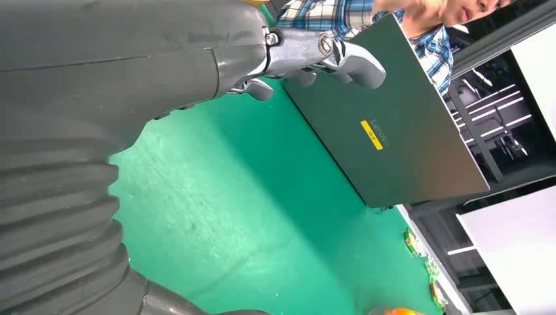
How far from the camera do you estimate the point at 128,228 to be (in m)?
0.18
